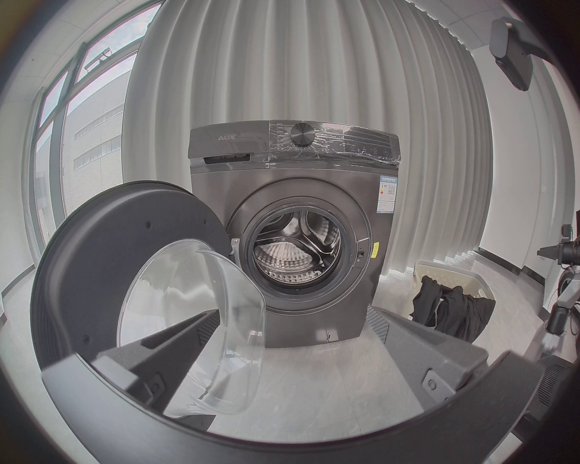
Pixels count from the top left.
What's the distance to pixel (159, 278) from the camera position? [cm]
roughly 15.5cm
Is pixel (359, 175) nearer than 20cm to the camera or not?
no
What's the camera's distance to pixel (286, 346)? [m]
roughly 0.590m
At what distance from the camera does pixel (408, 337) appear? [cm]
roughly 5.4cm
